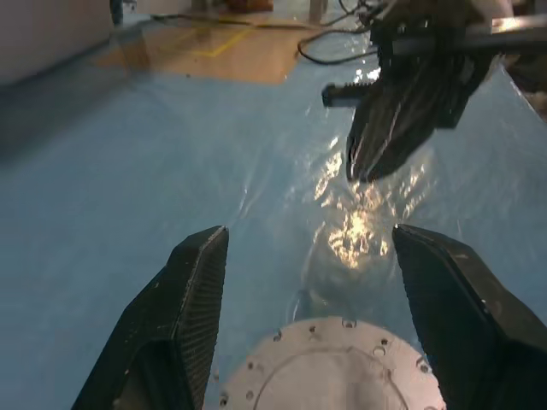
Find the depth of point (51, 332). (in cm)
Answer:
19.4
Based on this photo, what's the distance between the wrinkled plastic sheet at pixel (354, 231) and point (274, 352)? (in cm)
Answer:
12.2
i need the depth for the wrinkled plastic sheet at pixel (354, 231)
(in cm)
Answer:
24.9
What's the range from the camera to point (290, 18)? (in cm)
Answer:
74.9
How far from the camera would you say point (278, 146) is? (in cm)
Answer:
34.0
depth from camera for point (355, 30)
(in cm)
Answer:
63.8
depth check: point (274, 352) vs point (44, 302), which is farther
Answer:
point (44, 302)
